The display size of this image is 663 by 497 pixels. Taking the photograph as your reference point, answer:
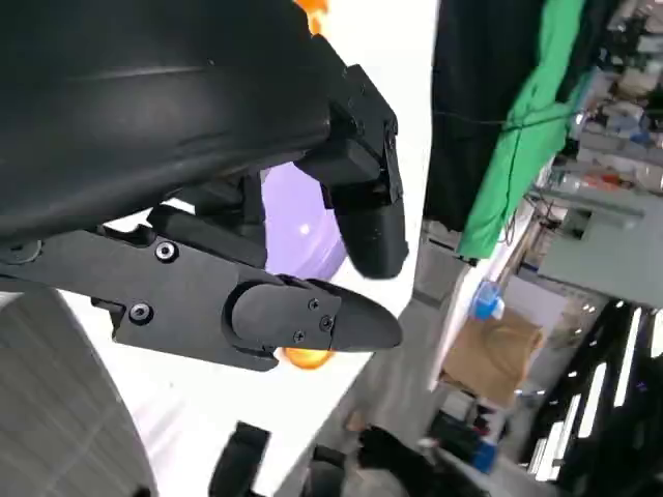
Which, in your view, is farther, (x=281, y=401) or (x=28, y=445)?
(x=28, y=445)

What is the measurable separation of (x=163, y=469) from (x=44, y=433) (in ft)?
3.38

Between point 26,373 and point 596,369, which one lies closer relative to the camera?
point 26,373

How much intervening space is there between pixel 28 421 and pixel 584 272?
5.283ft

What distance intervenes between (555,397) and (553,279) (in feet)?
17.43

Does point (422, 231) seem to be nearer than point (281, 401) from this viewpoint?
No

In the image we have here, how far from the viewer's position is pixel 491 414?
225.78 inches

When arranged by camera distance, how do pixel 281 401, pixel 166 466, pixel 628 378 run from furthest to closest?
1. pixel 628 378
2. pixel 281 401
3. pixel 166 466

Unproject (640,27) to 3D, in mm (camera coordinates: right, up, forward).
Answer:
(702, 518, 933)

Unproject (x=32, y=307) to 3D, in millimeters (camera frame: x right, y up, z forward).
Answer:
(-735, -138, 974)

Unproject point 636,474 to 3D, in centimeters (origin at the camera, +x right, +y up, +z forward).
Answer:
(285.8, -215.5, 385.2)

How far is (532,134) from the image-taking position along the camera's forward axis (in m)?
0.89

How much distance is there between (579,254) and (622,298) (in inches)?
7.18

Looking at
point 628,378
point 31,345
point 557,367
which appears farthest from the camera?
point 557,367

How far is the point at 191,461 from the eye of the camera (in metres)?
0.42

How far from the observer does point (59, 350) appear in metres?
1.07

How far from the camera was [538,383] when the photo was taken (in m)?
5.69

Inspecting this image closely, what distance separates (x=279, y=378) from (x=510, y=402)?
1.04 metres

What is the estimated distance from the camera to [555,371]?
18.644 ft

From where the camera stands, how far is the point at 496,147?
788 millimetres

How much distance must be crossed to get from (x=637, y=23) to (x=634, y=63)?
0.09 meters

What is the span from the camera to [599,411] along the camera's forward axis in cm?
467.6

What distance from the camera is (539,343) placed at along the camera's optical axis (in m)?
1.35
